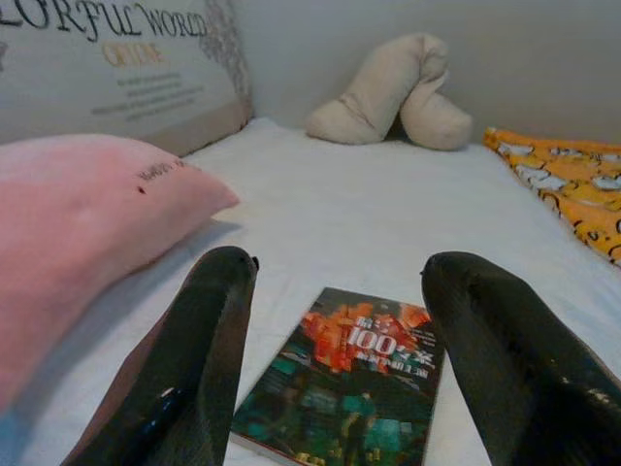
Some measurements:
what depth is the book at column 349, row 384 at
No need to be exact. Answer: 33 cm
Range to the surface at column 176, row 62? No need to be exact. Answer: 89 cm
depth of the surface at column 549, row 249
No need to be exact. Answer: 59 cm
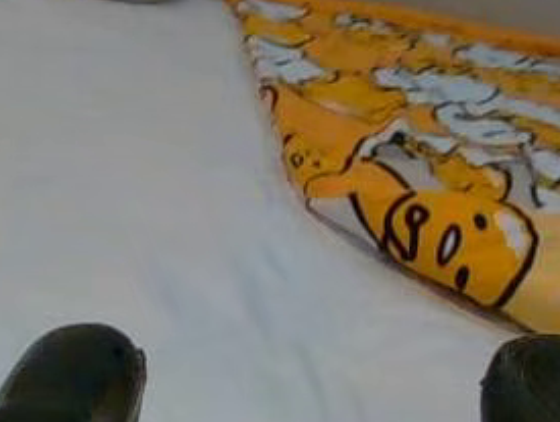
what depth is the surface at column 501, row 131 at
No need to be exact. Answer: 85 cm
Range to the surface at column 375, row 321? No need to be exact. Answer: 48 cm
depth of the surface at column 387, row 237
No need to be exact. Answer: 54 cm
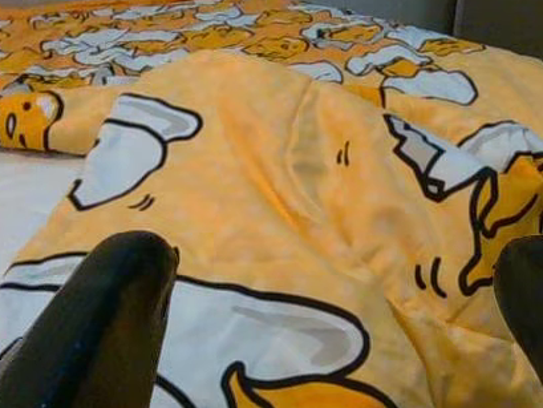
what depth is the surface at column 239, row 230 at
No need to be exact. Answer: 39 cm
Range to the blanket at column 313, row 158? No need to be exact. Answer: 45 cm
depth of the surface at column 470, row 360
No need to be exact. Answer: 36 cm
